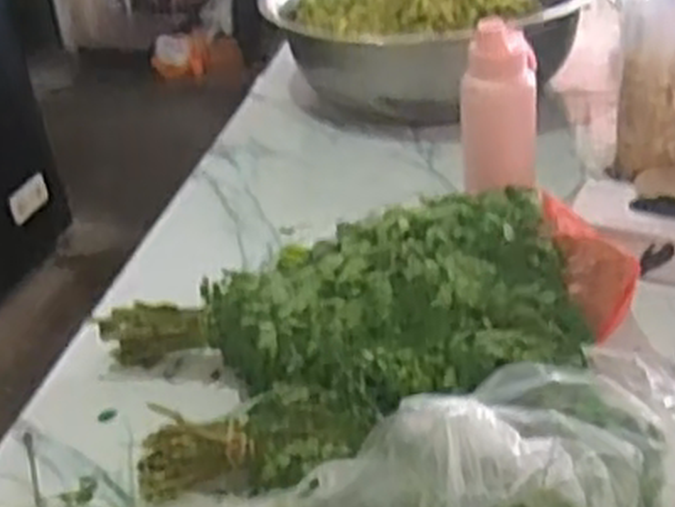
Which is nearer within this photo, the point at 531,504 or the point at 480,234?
the point at 531,504

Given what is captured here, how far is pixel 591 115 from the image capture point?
155.2cm

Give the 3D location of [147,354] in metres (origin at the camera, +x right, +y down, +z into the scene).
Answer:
(-0.208, 0.112, 1.080)

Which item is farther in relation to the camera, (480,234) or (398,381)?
(480,234)

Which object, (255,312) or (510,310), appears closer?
(510,310)

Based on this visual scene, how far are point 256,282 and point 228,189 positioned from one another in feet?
1.398

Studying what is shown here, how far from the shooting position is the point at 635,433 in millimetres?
783

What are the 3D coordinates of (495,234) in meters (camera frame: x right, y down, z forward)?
(0.158, -0.018, 0.974)

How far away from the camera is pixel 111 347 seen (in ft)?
3.613

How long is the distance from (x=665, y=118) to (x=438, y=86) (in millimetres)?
380

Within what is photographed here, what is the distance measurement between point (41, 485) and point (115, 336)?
203mm

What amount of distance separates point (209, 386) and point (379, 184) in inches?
19.10

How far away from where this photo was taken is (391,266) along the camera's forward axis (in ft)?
3.228

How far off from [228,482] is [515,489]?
0.931ft

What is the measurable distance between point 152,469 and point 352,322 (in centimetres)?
23.8

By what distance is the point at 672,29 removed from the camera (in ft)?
3.926

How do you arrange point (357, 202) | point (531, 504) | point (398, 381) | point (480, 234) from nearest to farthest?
1. point (531, 504)
2. point (398, 381)
3. point (480, 234)
4. point (357, 202)

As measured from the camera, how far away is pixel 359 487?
30.76 inches

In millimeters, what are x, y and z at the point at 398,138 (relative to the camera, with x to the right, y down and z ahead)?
(97, -178, 1561)

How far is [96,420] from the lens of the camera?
40.08 inches

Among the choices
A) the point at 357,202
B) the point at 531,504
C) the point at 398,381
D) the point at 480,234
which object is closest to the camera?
the point at 531,504

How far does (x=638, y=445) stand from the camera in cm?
77.4

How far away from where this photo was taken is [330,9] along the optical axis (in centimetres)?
171.2
